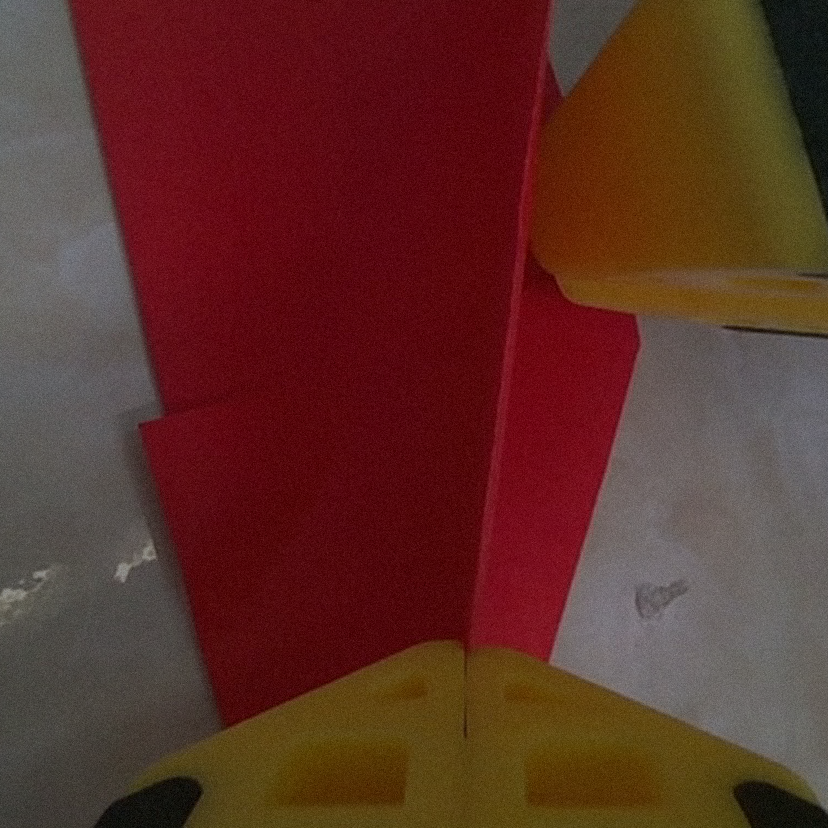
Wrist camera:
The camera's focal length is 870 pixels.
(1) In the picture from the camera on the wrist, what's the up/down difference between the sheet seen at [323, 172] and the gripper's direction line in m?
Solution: Up: 0.041 meters
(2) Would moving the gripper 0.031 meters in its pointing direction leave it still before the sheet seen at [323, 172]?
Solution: Yes
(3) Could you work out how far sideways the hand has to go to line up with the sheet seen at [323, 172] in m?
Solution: Left: 0.023 meters
